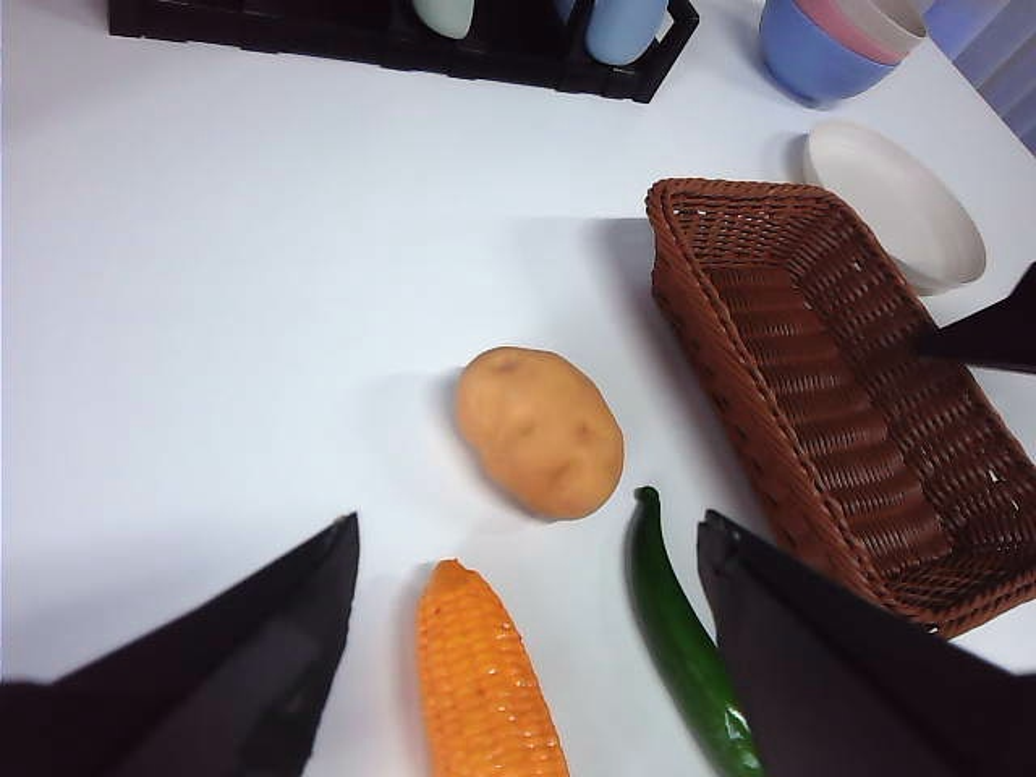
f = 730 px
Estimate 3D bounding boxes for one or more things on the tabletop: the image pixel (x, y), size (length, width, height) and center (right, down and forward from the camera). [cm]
brown potato: [539, 428], [8.5, 5.4, 6.3], [0.5, 2.8, 35.1] cm

